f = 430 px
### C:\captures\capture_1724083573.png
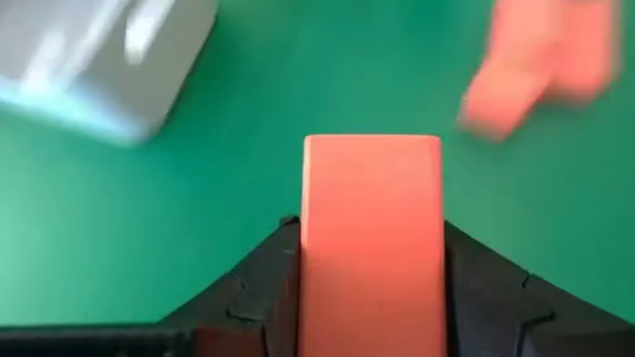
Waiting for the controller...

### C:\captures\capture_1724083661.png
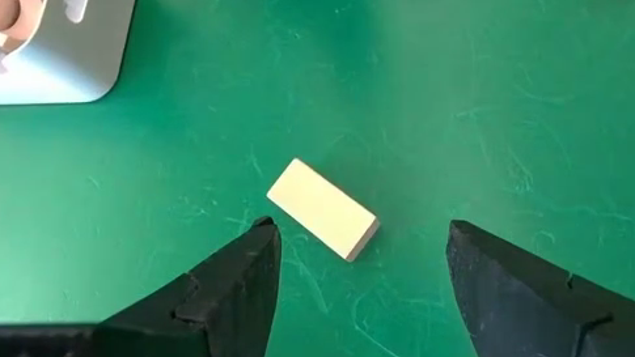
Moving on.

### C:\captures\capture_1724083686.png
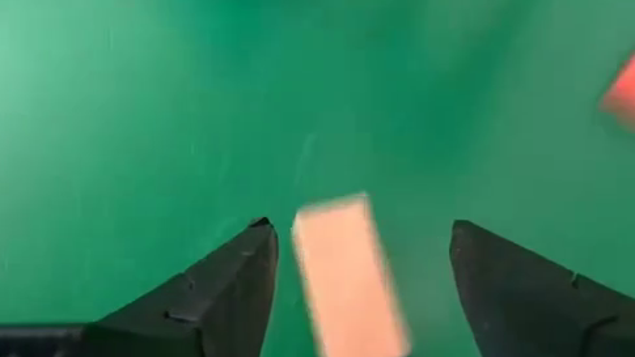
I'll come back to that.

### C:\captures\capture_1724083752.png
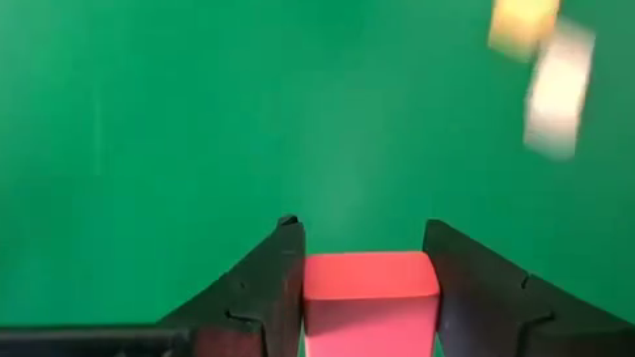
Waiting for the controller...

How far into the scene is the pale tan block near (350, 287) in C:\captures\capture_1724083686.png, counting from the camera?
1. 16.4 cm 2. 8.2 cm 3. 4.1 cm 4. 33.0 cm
1.
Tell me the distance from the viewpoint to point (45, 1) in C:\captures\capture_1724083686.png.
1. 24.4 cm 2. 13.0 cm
1.
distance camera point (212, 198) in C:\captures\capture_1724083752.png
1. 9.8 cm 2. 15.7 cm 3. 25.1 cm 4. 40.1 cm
3.
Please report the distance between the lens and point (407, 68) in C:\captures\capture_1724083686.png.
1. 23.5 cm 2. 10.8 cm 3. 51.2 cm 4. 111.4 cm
1.
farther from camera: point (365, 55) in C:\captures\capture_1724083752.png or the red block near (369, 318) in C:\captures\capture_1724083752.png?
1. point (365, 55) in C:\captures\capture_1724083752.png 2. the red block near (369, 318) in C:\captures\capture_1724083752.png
1.
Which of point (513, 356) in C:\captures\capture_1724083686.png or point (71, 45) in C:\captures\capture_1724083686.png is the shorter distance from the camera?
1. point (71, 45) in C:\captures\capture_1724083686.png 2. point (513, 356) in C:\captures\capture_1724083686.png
2.
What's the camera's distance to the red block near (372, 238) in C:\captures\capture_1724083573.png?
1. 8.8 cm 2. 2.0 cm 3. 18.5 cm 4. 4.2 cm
1.
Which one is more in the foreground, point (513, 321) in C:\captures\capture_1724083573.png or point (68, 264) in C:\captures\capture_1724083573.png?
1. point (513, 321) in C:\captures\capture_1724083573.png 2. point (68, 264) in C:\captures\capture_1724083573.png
1.
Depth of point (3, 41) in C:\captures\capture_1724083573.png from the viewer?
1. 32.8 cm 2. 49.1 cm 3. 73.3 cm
1.
